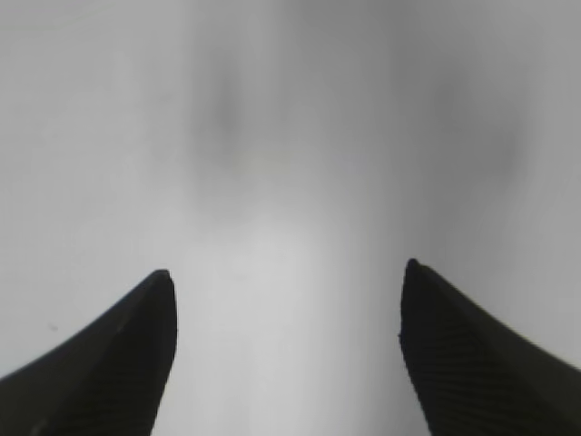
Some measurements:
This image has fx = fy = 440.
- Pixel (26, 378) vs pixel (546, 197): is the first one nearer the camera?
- Yes
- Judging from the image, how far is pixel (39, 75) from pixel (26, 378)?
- 15.7 centimeters
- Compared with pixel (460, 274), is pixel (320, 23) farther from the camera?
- No
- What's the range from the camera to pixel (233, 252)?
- 21.0 centimeters
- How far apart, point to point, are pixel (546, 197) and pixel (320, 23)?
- 12.5 centimeters
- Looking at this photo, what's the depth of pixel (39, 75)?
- 19.0 centimeters
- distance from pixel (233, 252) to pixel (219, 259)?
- 0.8 centimeters
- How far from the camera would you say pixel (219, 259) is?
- 21.1 centimeters
